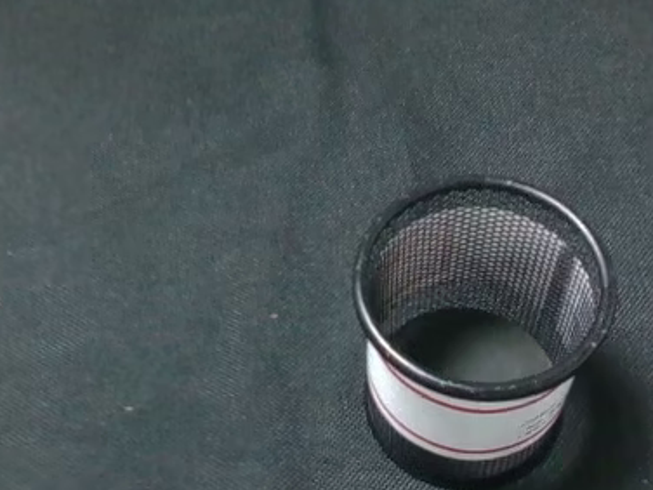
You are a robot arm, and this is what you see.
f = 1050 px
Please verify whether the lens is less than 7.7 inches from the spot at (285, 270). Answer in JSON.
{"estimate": false}
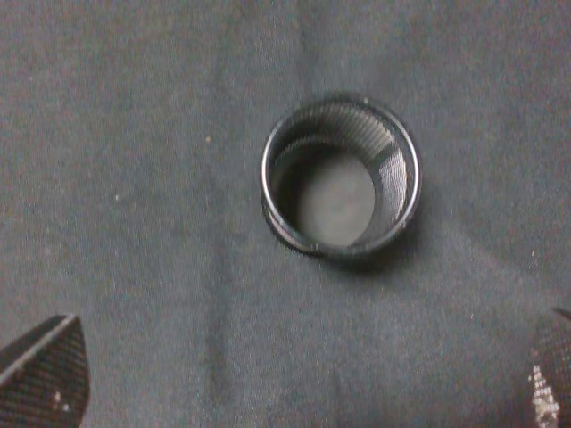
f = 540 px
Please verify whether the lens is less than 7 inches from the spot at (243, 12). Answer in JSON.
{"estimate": false}
